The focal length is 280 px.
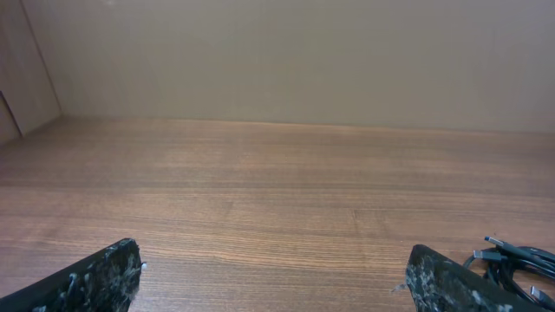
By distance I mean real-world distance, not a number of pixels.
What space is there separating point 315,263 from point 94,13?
60.9cm

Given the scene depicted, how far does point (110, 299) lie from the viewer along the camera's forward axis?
81 millimetres

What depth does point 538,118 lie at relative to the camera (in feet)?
1.898

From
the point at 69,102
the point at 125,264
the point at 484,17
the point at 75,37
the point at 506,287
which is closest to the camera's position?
the point at 125,264

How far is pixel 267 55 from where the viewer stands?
56.0cm

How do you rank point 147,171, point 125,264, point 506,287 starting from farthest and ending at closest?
1. point 147,171
2. point 506,287
3. point 125,264

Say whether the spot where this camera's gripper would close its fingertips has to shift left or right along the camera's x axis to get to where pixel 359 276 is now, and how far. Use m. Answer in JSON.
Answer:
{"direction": "right", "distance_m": 0.084}

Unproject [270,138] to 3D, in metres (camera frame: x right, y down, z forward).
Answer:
(-0.014, -0.037, 0.557)

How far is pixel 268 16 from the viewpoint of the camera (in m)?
0.523

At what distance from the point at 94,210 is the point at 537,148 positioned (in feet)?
2.514

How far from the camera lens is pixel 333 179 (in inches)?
17.20

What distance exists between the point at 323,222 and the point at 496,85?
481 mm

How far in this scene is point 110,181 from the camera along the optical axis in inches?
16.57

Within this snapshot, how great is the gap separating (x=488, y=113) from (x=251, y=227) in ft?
1.824

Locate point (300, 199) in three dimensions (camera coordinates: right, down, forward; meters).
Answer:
(0.031, 0.060, 0.393)

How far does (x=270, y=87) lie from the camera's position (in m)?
0.592

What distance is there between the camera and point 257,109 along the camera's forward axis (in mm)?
618

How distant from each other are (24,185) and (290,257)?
1.316 feet

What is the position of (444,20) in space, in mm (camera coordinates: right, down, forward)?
(301, -247, 503)

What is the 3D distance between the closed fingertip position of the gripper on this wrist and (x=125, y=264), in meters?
0.047

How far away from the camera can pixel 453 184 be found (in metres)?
0.431

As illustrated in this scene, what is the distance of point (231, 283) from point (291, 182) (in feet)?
0.614

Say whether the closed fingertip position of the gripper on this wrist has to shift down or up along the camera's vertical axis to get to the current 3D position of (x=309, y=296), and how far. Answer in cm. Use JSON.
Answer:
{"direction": "down", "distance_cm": 9.9}

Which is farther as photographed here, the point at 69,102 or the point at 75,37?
the point at 69,102

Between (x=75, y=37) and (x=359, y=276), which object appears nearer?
(x=359, y=276)

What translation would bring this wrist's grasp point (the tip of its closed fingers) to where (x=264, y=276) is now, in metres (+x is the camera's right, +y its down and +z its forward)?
(-0.013, 0.087, 0.189)

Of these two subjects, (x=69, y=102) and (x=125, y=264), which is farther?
(x=69, y=102)
